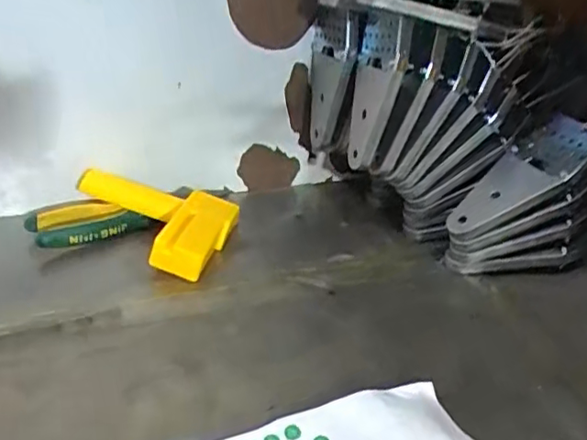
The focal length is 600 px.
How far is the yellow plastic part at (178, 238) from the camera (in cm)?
54.0
